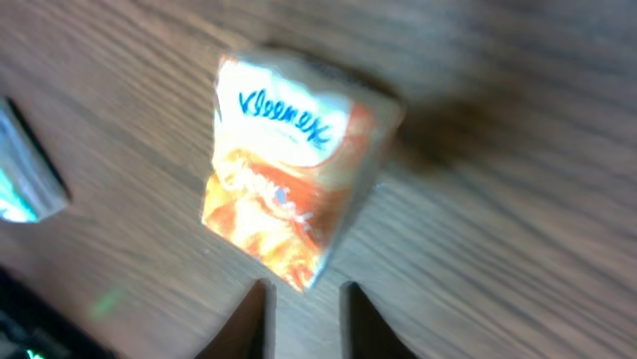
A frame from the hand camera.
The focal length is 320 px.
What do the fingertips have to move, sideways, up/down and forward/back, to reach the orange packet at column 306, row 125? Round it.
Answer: 0 cm left, 5 cm up, 1 cm forward
